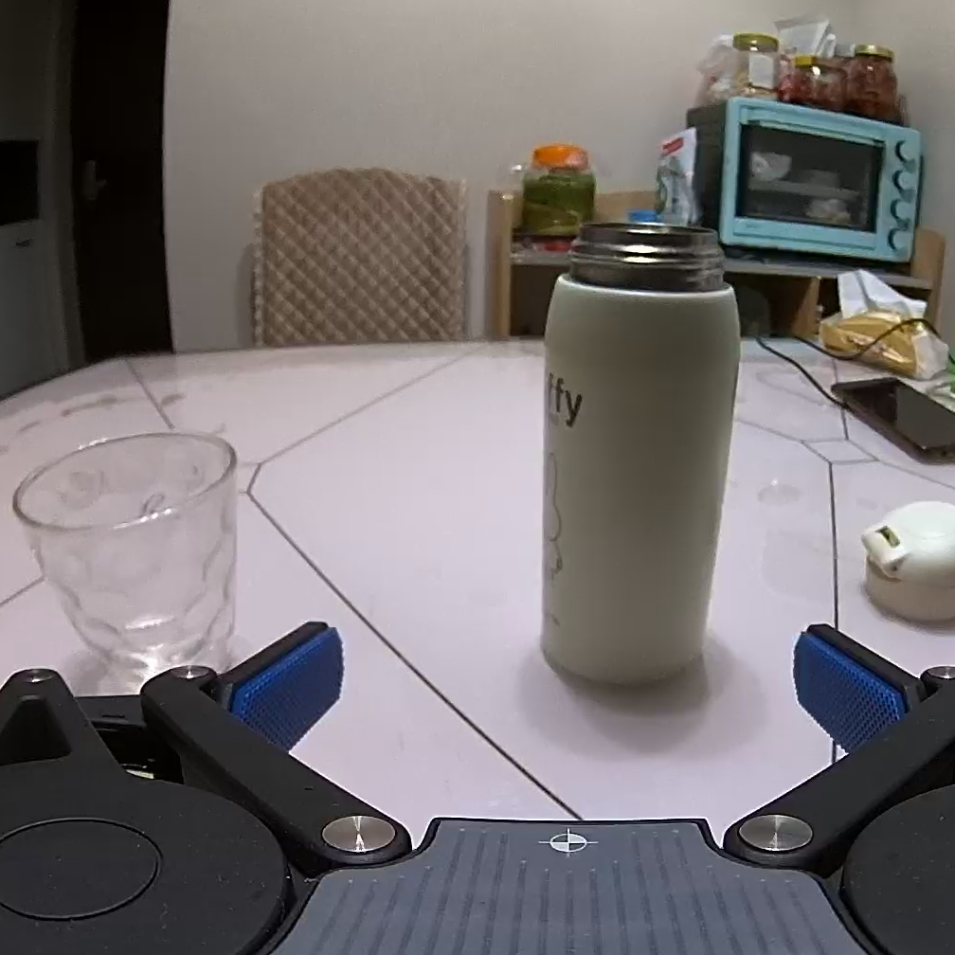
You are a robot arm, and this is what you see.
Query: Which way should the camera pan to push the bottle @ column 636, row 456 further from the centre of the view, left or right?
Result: left
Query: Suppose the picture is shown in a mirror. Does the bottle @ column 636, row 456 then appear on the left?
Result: yes
